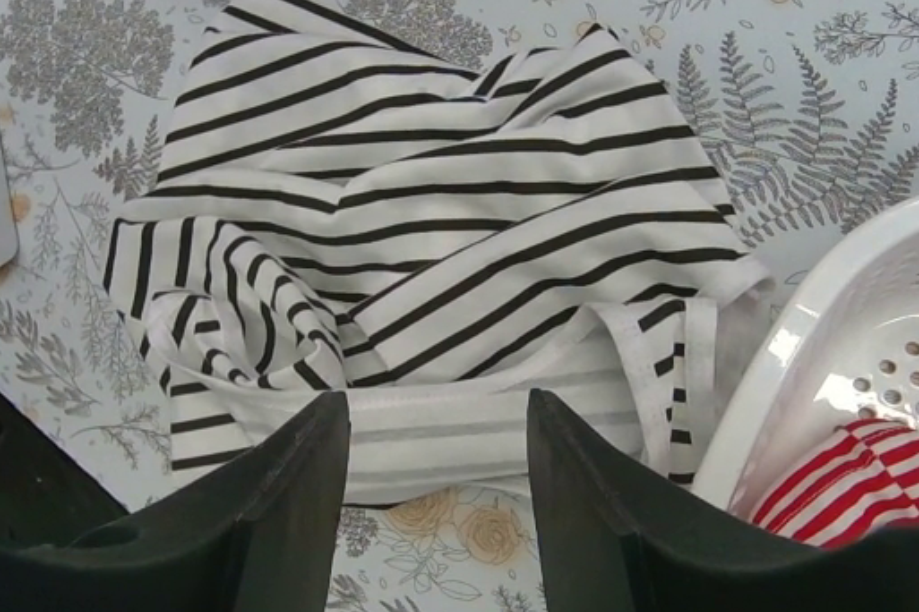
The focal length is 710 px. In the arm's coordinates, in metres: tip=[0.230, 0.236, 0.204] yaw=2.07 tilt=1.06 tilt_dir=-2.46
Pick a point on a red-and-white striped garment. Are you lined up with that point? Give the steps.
Red-and-white striped garment: pixel (882, 473)
Where the gripper would land if it went straight down: (570, 417)
Error right in the picture ≈ 0.118 m
Error up in the picture ≈ -0.021 m
Picture right, in the arm's axes = (cos(yaw), sin(yaw)) = (cos(2.07), sin(2.07)) = (-0.479, 0.878)
Picture up, in the arm's axes = (-sin(yaw), cos(yaw)) = (-0.878, -0.479)
Move = error right × picture right + error up × picture up = 0.118 × (-0.479, 0.878) + (-0.021) × (-0.878, -0.479) = (-0.038, 0.114) m
Target = tip + move = (0.230, 0.236) + (-0.038, 0.114) = (0.192, 0.350) m
Distance to move = √((-0.038)² + 0.114²) = 0.120 m
Lined up (within 0.02 m)? 0.120 ≥ 0.02, so no
